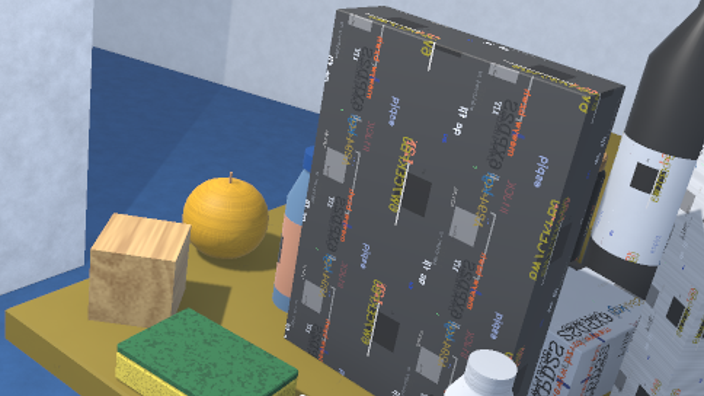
### The box near 441,204 and the spot at 586,321: which is further from the camera?
The spot at 586,321.

### What distance is the spot at 210,240 from the camera at? Roughly is fine.
Approximately 705 millimeters.

### From where this photo was taken, how far away is the spot at 317,318? Roughly is fine.
Approximately 612 millimeters.

### Can you tell how much farther the camera is from the spot at 607,309 than from the sponge near 207,376? Roughly is fine.
Approximately 103 millimeters.

